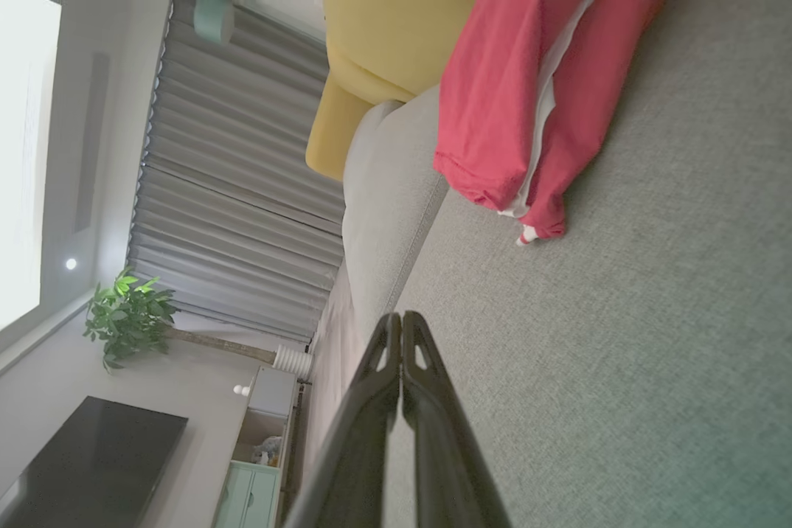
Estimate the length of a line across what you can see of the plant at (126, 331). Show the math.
True size ≈ 73.5 cm
Endpoints: (120, 361), (138, 278)
Apparent size = √((138 - 120)² + (361 - 278)²) = 85 px
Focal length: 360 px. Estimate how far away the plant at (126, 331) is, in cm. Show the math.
Distance = focal length × true size / apparent size = 360 × 73.5 / 85 = 311.3 cm
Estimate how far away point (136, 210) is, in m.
3.456
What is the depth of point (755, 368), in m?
0.103
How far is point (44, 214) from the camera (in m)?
2.724
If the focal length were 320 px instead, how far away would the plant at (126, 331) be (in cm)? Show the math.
Distance = focal length × true size / apparent size = 320 × 73.5 / 85 = 276.7 cm
